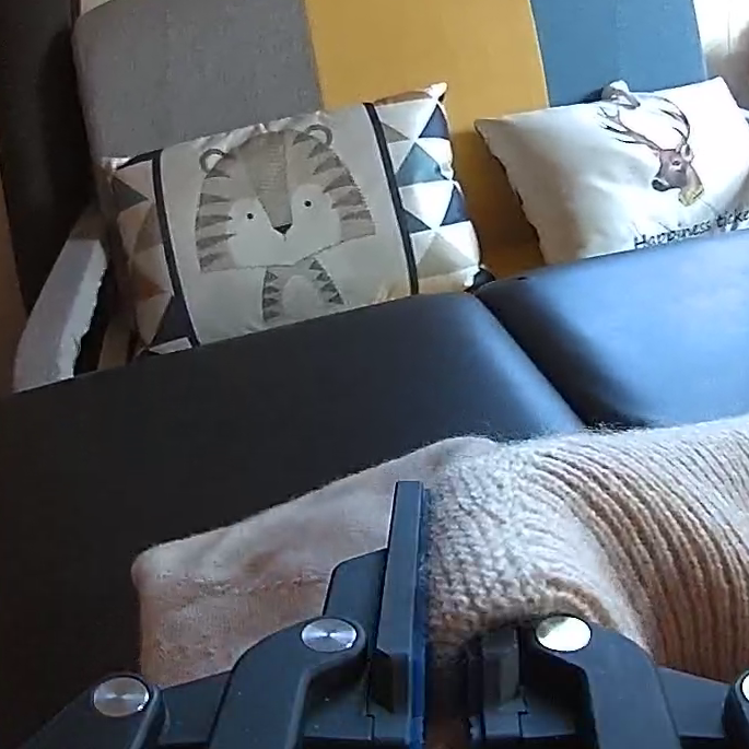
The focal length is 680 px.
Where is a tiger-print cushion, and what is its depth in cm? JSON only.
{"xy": [301, 218], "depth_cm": 90.4}
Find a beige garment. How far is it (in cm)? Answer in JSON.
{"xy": [726, 578], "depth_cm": 10.3}
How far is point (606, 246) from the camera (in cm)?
95.9
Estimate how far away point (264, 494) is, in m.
0.399
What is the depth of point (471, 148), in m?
1.045
